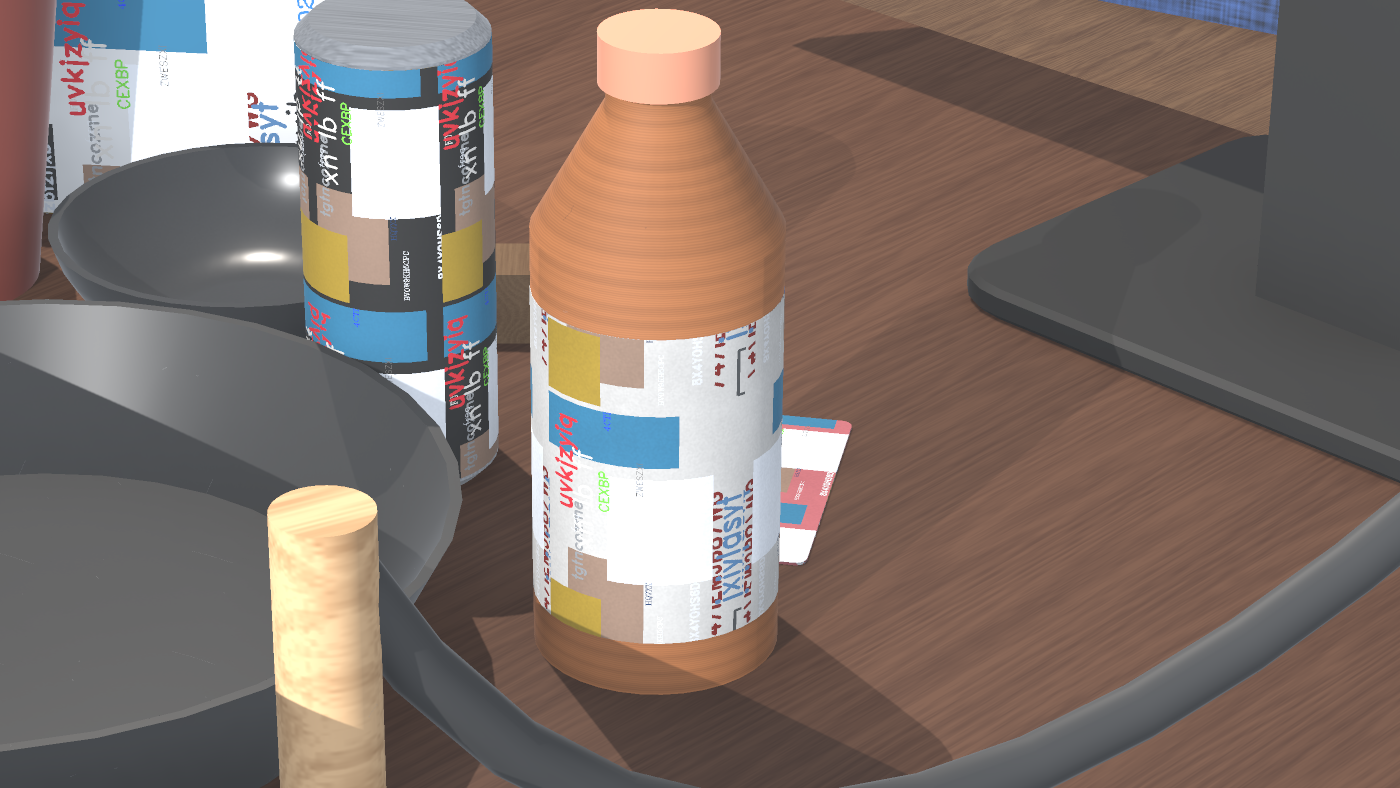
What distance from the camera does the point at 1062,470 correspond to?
1074 mm

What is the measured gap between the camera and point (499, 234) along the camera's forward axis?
47.86 inches

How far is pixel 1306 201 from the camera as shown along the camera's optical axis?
3.707ft

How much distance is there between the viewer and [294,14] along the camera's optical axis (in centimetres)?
118.6

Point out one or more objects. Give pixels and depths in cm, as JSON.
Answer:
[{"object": "can", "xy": [403, 203], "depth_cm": 101.2}]

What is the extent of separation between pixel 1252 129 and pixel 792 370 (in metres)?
2.163

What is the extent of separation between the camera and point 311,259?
1033 millimetres

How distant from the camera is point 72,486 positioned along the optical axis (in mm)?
1051

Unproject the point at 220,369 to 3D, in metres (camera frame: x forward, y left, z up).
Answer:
(1.051, 0.133, 0.007)

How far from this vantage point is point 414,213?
3.326ft

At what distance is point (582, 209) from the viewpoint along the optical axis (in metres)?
0.918

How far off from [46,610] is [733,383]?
19.8 centimetres

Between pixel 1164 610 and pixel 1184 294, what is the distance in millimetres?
178

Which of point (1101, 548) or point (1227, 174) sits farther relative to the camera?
point (1227, 174)

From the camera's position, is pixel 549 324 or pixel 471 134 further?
pixel 471 134

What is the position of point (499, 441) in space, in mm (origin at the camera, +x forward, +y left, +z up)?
(1087, 57, -14)

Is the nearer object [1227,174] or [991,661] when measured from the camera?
[991,661]

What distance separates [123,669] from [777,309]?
0.626ft
